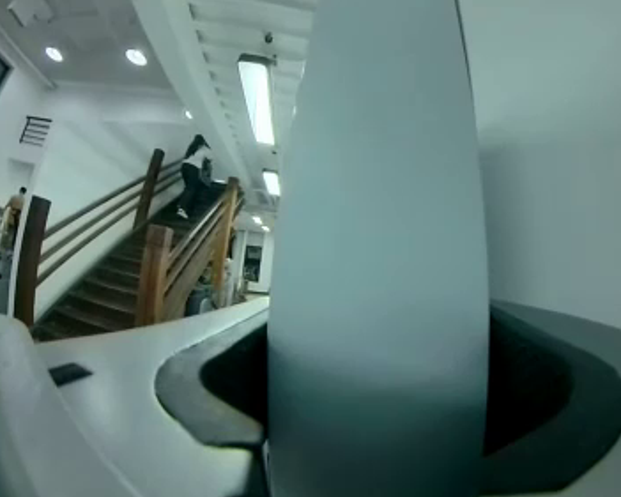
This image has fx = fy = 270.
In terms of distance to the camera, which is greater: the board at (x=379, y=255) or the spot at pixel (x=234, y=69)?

the spot at pixel (x=234, y=69)

